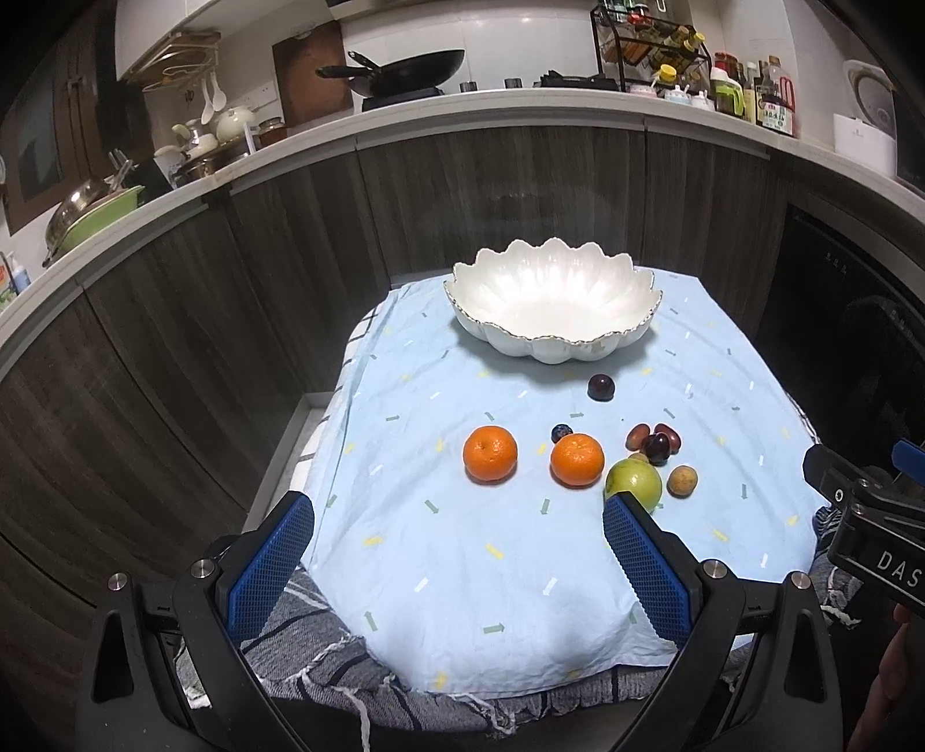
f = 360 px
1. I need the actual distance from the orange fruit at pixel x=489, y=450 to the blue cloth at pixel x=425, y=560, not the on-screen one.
about 10.3 cm
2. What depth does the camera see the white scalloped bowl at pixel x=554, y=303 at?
about 50.1 cm
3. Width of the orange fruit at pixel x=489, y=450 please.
about 4.5 cm
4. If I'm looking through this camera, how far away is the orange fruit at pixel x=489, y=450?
about 28.9 cm
